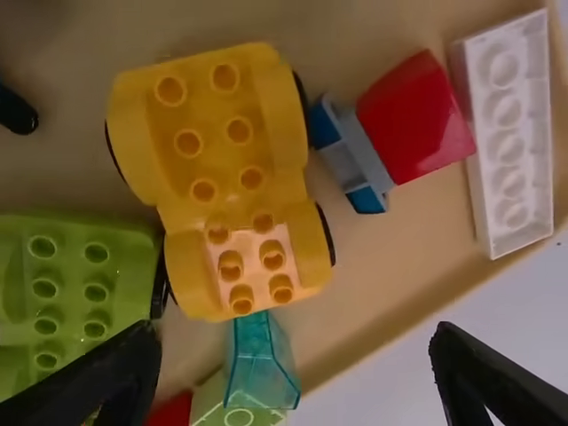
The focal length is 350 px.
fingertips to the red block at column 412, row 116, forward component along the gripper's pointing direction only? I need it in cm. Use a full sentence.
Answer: The along-axis distance from the fingertips to the red block at column 412, row 116 works out to 4.8 centimeters.
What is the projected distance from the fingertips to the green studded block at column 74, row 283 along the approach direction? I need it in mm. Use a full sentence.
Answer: Along the gripper's pointing direction, the green studded block at column 74, row 283 lies ahead of the fingertips by 28 millimeters.
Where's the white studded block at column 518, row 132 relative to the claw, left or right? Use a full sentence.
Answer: Measured against the claw, the white studded block at column 518, row 132 lies right.
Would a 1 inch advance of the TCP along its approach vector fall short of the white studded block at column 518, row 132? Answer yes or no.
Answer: yes
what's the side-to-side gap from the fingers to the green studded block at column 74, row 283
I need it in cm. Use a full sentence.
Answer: The lateral offset of the green studded block at column 74, row 283 from the gripper fingertips is 7.7 centimeters to the left.
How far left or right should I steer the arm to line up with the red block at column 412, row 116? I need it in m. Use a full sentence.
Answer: The side-to-side move that centers the gripper on the red block at column 412, row 116 is 0.040 meters to the right.
